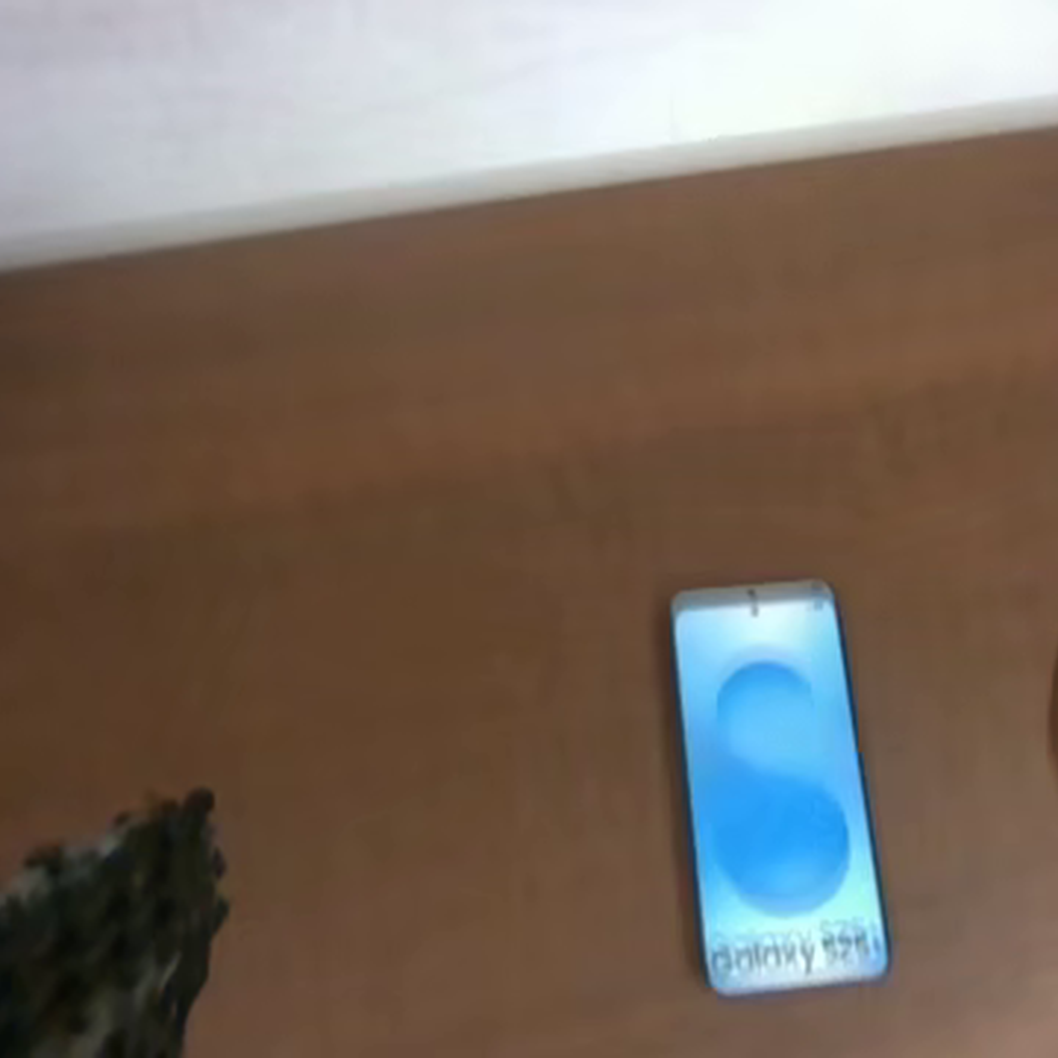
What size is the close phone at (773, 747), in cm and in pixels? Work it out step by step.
Actual span ≈ 16.4 cm
Opposite edges: (756, 587), (799, 984)
Apparent span = √((799 − 756)² + (984 − 587)²) = 399 px
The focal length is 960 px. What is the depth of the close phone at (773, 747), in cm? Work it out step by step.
Distance = focal length × actual span ÷ apparent span = 960 × 16.4 ÷ 399 = 39.5 cm
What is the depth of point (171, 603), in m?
0.415
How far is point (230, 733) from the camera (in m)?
0.398
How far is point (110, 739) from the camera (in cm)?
39.4
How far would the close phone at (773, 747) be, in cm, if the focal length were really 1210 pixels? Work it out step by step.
Distance = focal length × actual span ÷ apparent span = 1210 × 16.4 ÷ 399 = 49.7 cm
